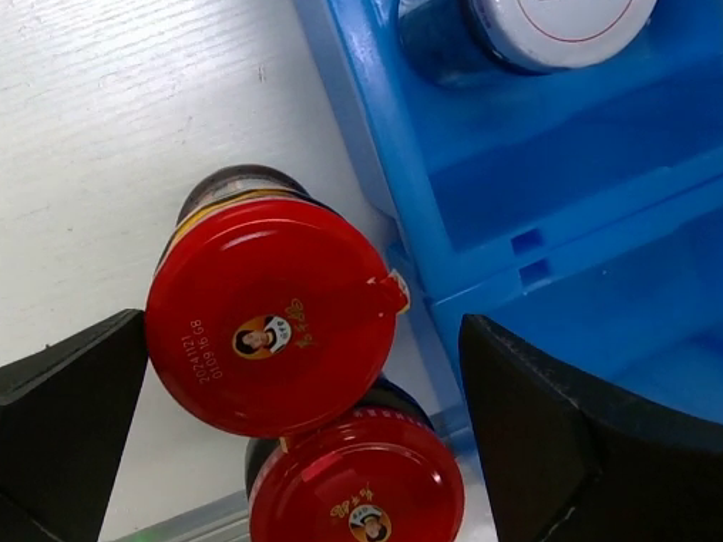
| depth of the point at (648, 387) (inches) | 13 |
| extra depth of the point at (641, 295) over the point at (355, 539) (inches) | 6 |
| the point at (484, 271) distance from the point at (182, 529) (inches) | 10 |
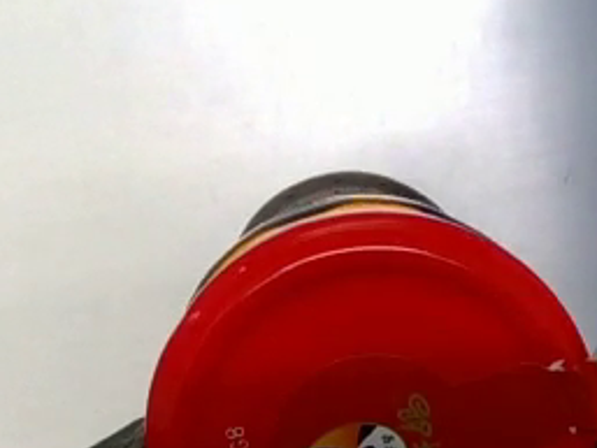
| depth of the point at (351, 423) (inches) | 5 |
| extra depth of the point at (423, 145) over the point at (170, 379) (inches) | 7 |
